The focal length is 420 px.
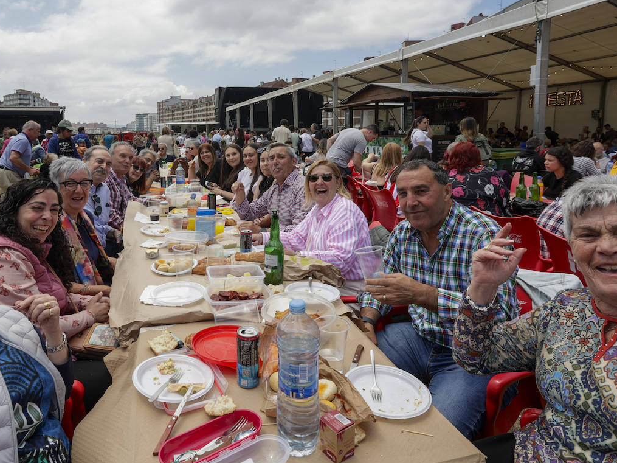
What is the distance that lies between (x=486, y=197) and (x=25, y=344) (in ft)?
14.4

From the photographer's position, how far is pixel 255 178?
6.31 meters

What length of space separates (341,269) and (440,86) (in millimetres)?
11784

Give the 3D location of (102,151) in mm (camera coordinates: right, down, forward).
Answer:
(-2404, -936, 4712)

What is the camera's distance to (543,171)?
8435mm

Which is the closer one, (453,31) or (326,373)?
(326,373)

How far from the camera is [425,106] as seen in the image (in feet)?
42.8

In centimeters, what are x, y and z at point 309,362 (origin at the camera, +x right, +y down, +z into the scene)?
(0, 38, 122)

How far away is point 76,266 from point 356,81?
75.9 ft

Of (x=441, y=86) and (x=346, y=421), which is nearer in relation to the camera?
(x=346, y=421)

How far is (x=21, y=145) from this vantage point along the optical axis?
308 inches

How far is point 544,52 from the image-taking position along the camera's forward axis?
1083 centimetres

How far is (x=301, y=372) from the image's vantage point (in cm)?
121

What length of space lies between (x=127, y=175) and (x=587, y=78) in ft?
67.1

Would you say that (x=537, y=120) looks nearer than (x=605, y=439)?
No

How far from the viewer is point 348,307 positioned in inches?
95.9

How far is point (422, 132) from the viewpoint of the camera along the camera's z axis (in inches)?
403

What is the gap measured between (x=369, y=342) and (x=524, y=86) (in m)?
24.4

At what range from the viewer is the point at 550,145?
12.8m

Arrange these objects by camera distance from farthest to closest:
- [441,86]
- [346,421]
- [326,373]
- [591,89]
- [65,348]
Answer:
[591,89]
[441,86]
[65,348]
[326,373]
[346,421]

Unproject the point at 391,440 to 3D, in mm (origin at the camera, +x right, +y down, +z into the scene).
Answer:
(256, 657, 1365)

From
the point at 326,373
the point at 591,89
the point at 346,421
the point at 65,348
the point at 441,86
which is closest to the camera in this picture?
the point at 346,421

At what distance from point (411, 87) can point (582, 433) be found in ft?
39.5
